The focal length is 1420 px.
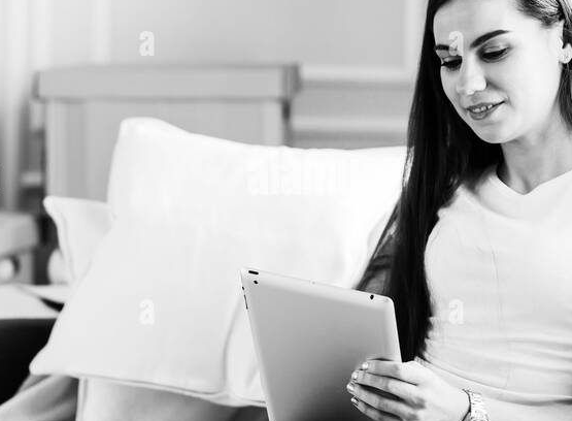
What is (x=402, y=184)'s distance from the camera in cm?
180

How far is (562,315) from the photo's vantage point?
5.25ft

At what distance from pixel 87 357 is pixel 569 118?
776 millimetres

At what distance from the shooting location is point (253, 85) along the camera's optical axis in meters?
2.94

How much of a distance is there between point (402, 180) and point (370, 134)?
54.9 inches

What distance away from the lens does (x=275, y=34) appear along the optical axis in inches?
127

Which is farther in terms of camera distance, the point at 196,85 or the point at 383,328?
the point at 196,85

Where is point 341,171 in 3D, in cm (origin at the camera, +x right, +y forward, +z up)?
(8, 210, 6)

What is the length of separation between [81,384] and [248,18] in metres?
1.34

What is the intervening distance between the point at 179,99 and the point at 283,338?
1468 mm

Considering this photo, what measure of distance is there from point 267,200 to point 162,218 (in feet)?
0.53

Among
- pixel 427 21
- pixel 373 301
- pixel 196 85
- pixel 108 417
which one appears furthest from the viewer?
pixel 196 85

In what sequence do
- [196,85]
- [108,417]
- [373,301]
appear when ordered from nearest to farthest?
[373,301]
[108,417]
[196,85]

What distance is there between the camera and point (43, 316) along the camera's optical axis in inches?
92.3

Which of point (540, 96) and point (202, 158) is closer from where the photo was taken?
point (540, 96)

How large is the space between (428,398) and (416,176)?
1.29 ft

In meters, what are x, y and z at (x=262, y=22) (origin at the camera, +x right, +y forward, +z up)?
(-0.05, 3.23, 0.43)

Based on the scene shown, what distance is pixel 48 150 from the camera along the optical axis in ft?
9.90

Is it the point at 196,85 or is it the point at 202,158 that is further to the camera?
the point at 196,85

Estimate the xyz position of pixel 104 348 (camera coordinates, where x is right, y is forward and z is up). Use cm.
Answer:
(-26, 202, -20)

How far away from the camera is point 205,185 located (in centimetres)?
212

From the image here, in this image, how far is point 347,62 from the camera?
3227 millimetres

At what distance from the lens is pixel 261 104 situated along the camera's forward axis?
9.68ft
